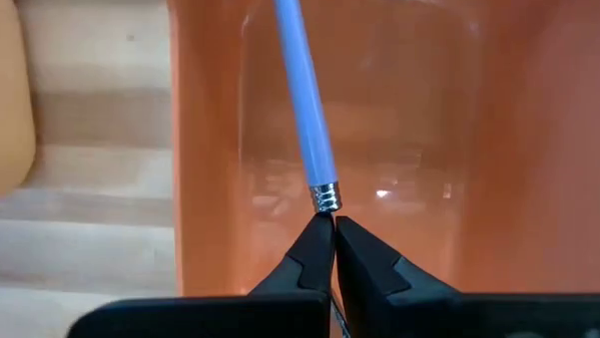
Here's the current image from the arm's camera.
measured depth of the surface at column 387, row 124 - 161 millimeters
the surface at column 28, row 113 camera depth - 178 millimeters
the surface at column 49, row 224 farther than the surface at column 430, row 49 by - 42 millimeters
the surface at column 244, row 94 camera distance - 167 millimeters
